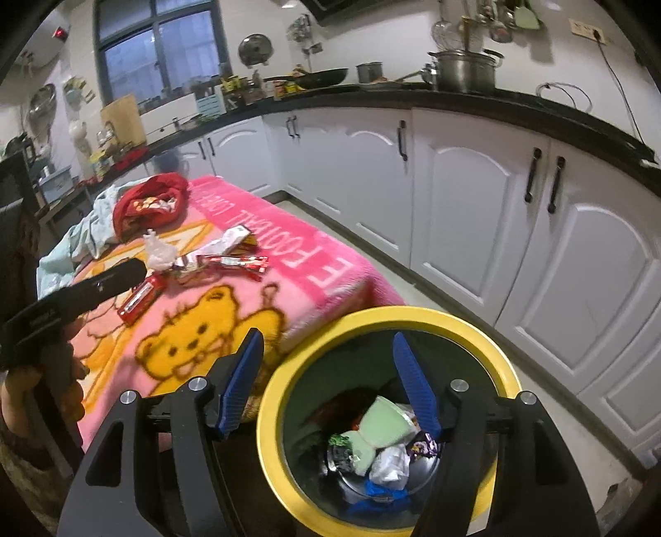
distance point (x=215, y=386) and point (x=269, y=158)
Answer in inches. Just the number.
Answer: 69.0
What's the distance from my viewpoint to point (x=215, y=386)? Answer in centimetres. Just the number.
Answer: 8.0
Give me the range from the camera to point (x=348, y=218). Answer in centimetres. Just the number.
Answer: 117.9
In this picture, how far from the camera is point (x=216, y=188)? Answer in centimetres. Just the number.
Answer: 64.3
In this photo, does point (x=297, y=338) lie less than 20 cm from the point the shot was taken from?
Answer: No.
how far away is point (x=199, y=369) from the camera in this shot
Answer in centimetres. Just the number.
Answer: 21.6
